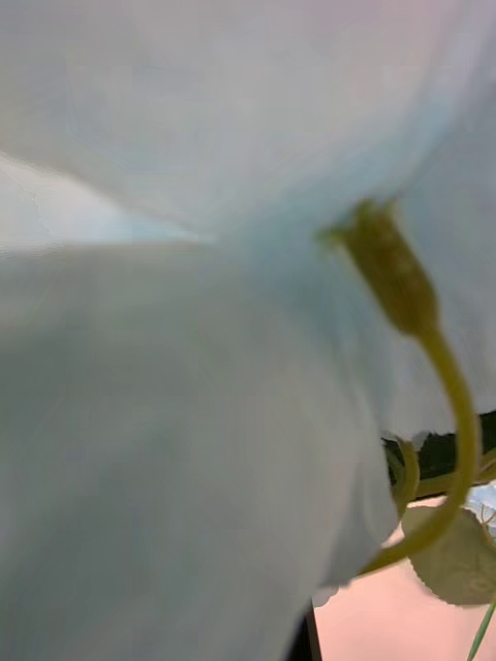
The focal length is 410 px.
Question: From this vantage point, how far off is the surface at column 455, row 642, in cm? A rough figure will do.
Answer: It's 35 centimetres away.

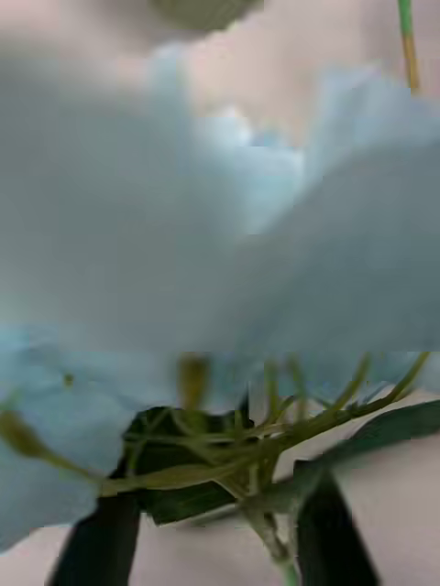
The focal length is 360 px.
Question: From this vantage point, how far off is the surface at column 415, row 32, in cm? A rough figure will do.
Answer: It's 13 centimetres away.

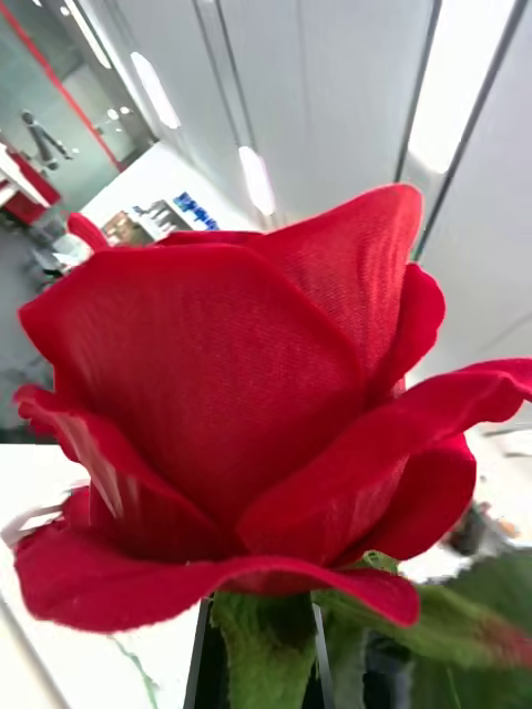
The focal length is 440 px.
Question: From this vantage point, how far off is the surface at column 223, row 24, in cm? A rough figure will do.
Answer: It's 343 centimetres away.

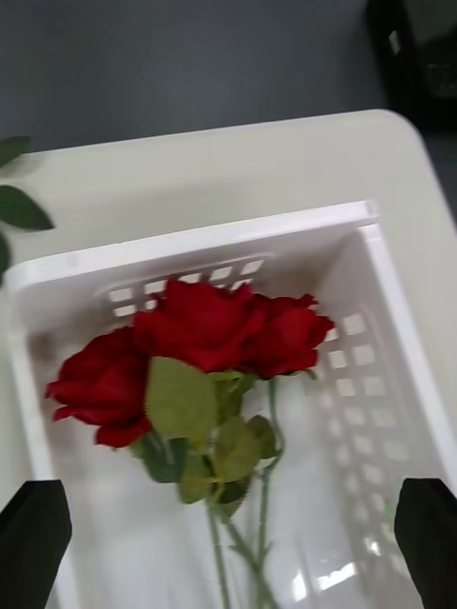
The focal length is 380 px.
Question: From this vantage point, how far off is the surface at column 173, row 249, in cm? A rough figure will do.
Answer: It's 23 centimetres away.

